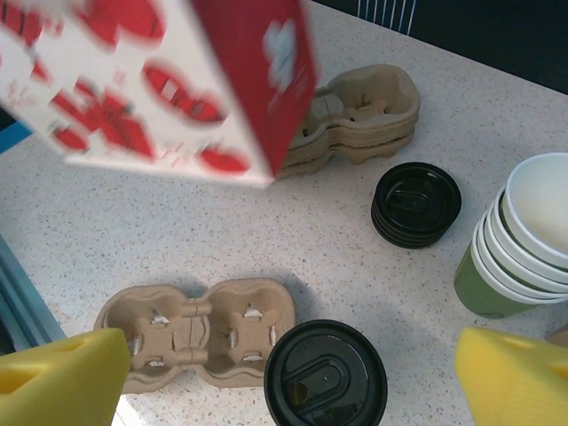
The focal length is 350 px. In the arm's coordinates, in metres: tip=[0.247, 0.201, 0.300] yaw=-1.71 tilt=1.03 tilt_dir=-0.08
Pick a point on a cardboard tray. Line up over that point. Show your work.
Cardboard tray: pixel (200, 342)
Where the gripper would land: (316, 401)
Gap right in the image ≈ -0.114 m
Gap up in the image ≈ 0.060 m
Image right, in the arm's axes = (cos(yaw), sin(yaw)) = (cos(-1.71), sin(-1.71)) = (-0.139, -0.990)
Image up, in the arm's axes = (-sin(yaw), cos(yaw)) = (0.990, -0.139)
Move = gap right · image right + gap up · image up = -0.114 · (-0.139, -0.990) + 0.060 · (0.990, -0.139) = (0.075, 0.105) m
New position = tip + move = (0.247, 0.201) + (0.075, 0.105) = (0.322, 0.306) m
Length of the move = √(0.075² + 0.105²) = 0.129 m
Lined up before the move (within 0.02 m)? 0.129 ≥ 0.02, so no
